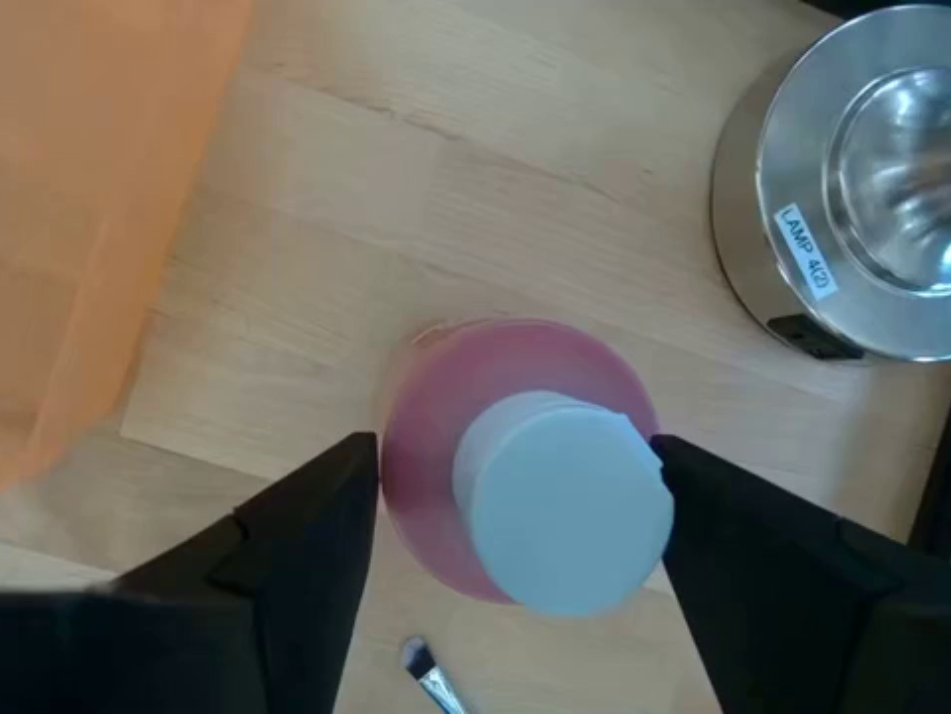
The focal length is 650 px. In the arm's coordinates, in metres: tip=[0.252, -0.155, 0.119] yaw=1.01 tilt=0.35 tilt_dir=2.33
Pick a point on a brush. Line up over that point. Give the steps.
Brush: pixel (415, 655)
Spot straight below the gripper: (520, 461)
Gap right in the image: about -0.015 m
Gap up in the image: about -0.099 m
Image right, in the arm's axes = (cos(yaw), sin(yaw)) = (cos(1.01), sin(1.01)) = (0.532, 0.847)
Image up, in the arm's axes = (-sin(yaw), cos(yaw)) = (-0.847, 0.532)
Move = gap right * image right + gap up * image up = -0.015 * (0.532, 0.847) + (-0.099) * (-0.847, 0.532) = (0.076, -0.065) m
Goal = tip + move = (0.252, -0.155) + (0.076, -0.065) = (0.328, -0.220) m
Distance to move = sqrt(0.076^2 + (-0.065)^2) = 0.100 m
Lined up before moving (within 0.02 m)? 0.100 >= 0.02, so no
